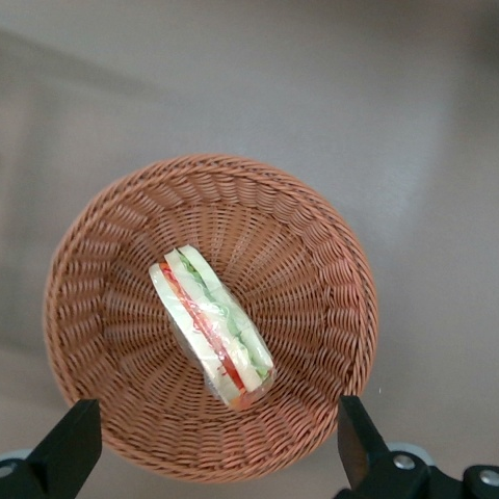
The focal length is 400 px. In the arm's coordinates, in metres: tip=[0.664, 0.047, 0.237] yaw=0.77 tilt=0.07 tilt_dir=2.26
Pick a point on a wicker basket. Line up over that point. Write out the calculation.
Wicker basket: at (109, 311)
Spot straight below the gripper: (229, 299)
Error right in the image: about -0.120 m
Error up in the image: about -0.024 m
Image right, in the arm's axes = (cos(yaw), sin(yaw)) = (cos(0.77), sin(0.77)) = (0.718, 0.696)
Image up, in the arm's axes = (-sin(yaw), cos(yaw)) = (-0.696, 0.718)
Move = error right * image right + error up * image up = -0.120 * (0.718, 0.696) + (-0.024) * (-0.696, 0.718) = (-0.069, -0.101) m
Target = tip + move = (0.664, 0.047) + (-0.069, -0.101) = (0.595, -0.054) m
Length of the move = sqrt((-0.069)^2 + (-0.101)^2) = 0.122 m
Lined up before the move (within 0.02 m)? 0.122 >= 0.02, so no
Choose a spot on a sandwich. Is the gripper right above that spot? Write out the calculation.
Sandwich: at (212, 325)
Spot straight below the gripper: (229, 299)
Error right in the image: about -0.012 m
Error up in the image: about -0.017 m
Image right, in the arm's axes = (cos(yaw), sin(yaw)) = (cos(0.77), sin(0.77)) = (0.718, 0.696)
Image up, in the arm's axes = (-sin(yaw), cos(yaw)) = (-0.696, 0.718)
Move = error right * image right + error up * image up = -0.012 * (0.718, 0.696) + (-0.017) * (-0.696, 0.718) = (0.003, -0.021) m
Target = tip + move = (0.664, 0.047) + (0.003, -0.021) = (0.667, 0.026) m
Length of the move = sqrt(0.003^2 + (-0.021)^2) = 0.021 m
Lined up (within 0.02 m)? 0.021 >= 0.02, so no
